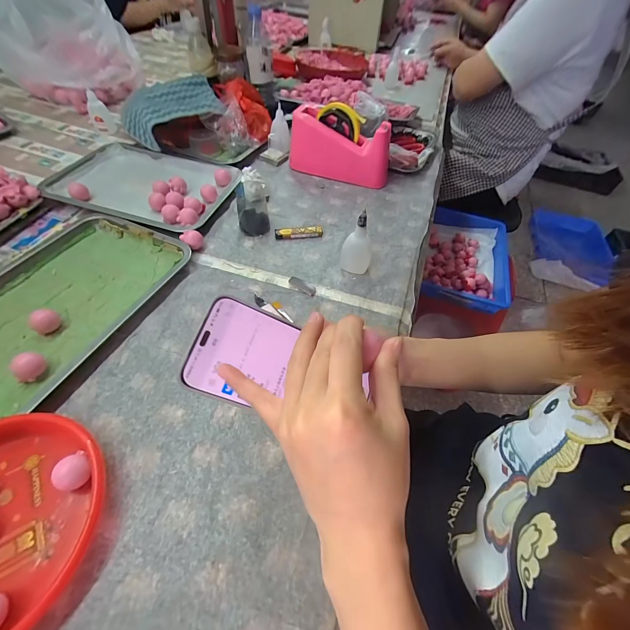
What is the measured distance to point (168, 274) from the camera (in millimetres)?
420

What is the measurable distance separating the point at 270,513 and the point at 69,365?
290 millimetres

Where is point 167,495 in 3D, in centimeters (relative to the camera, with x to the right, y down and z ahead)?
(-14.0, 17.0, 28.0)

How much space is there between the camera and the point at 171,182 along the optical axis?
1.811 ft

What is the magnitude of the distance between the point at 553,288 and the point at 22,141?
2142 millimetres

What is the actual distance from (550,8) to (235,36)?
79.6cm

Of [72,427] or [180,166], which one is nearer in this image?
[72,427]

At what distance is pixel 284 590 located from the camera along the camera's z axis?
24.3 centimetres

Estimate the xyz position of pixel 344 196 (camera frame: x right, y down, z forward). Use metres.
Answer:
(0.059, -0.237, 0.593)

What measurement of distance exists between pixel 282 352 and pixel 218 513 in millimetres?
167

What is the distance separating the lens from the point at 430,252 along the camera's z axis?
92.2cm

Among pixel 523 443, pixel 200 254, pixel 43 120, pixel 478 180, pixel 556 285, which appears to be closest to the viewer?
pixel 523 443

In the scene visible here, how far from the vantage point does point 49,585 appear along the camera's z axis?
0.779 feet

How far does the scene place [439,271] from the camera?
2.851ft

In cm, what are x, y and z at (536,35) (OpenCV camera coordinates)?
(54.2, -68.5, 72.7)

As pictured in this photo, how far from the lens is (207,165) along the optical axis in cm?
60.7

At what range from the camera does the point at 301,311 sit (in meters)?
0.415

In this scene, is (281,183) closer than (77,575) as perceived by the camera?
No

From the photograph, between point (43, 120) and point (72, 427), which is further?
point (43, 120)

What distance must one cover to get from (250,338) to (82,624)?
0.255m

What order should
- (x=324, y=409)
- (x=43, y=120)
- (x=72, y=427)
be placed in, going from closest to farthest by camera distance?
1. (x=324, y=409)
2. (x=72, y=427)
3. (x=43, y=120)

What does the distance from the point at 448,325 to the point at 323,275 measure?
0.741m

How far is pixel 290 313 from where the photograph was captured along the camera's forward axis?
411mm
